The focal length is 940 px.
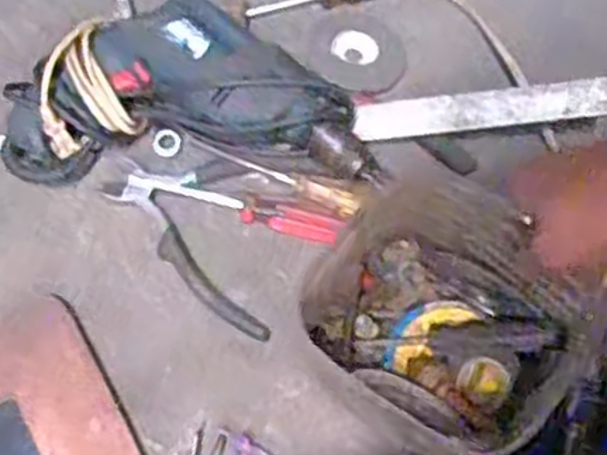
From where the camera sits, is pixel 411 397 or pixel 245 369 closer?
pixel 411 397

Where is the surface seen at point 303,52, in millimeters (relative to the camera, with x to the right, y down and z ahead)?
(0, -139, 752)

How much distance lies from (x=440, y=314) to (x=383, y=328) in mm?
42

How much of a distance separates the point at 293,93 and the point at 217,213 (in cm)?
10.9

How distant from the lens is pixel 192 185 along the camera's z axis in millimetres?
722

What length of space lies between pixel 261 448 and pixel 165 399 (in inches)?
3.11

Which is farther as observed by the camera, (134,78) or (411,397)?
(134,78)

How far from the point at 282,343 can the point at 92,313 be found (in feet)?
0.47

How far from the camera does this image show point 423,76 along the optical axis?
0.74 m

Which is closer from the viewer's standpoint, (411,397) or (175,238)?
(411,397)

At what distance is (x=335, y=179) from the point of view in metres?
0.71

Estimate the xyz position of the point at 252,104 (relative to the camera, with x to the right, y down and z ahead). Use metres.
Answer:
(-0.037, -0.089, 0.682)

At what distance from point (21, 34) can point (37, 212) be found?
15.5 centimetres

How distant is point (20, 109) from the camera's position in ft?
2.34

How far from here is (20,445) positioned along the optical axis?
0.67m

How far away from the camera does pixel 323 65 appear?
751mm

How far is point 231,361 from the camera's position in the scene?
69.1 cm

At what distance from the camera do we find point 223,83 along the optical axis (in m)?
0.69

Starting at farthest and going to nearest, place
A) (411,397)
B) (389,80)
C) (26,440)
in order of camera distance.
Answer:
1. (389,80)
2. (26,440)
3. (411,397)

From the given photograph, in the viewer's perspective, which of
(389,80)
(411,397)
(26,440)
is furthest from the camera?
(389,80)

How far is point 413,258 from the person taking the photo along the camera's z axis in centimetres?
68.6

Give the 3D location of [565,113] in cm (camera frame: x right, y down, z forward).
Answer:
(19.1, -8.3, 68.8)

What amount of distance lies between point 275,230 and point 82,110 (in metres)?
0.17
